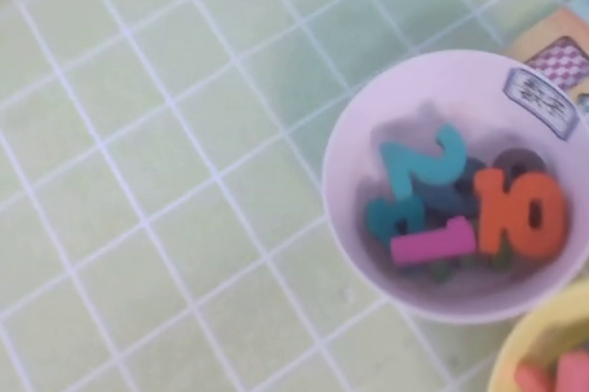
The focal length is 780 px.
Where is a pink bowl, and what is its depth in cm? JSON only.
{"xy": [487, 95], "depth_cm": 37.5}
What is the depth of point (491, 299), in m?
0.337
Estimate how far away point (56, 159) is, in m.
0.400
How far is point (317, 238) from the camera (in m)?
0.377
